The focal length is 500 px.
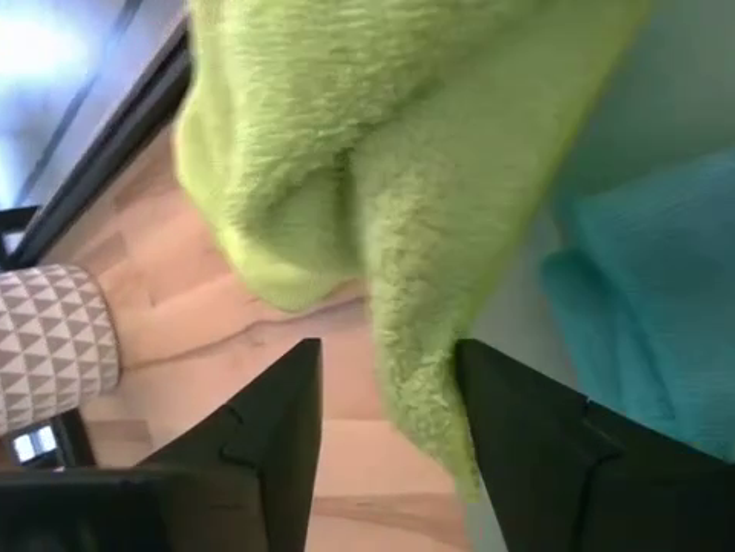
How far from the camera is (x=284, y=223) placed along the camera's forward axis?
119 mm

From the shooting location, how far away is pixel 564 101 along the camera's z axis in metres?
0.104

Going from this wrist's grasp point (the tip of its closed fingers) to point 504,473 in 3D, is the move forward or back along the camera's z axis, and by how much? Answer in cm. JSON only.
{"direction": "back", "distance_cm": 2.5}

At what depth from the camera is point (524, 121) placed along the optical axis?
0.103 m

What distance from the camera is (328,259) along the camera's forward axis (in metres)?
0.127

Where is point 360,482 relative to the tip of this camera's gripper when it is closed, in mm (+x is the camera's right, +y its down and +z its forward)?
(-11, 84, 138)

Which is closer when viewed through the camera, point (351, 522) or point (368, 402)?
point (368, 402)

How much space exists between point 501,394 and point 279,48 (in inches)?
3.11

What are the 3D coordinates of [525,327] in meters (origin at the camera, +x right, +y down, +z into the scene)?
(0.053, 0.017, 0.168)

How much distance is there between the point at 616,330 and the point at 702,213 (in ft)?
0.111

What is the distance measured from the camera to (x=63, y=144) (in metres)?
2.676

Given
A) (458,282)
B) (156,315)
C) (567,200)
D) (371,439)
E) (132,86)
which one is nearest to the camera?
(458,282)

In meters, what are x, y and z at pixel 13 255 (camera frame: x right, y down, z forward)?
(-0.376, -0.022, 0.513)

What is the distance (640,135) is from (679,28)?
0.082 ft

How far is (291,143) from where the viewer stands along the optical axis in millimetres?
105

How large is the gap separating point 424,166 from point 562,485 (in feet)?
0.209

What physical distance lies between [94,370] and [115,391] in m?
0.054

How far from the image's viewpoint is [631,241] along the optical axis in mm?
114

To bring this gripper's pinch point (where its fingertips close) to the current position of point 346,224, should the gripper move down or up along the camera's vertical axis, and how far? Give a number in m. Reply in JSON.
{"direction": "up", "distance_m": 0.030}

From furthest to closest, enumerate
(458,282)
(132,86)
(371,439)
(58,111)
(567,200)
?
1. (58,111)
2. (132,86)
3. (371,439)
4. (567,200)
5. (458,282)

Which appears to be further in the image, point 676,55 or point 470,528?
point 470,528

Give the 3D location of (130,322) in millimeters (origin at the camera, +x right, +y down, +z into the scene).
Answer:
(-193, 38, 399)

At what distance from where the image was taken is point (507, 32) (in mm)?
98

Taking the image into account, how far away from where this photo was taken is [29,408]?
39.1 cm

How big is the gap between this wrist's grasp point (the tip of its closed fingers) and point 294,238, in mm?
39

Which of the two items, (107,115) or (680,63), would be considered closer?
(680,63)

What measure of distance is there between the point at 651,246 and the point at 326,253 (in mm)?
75
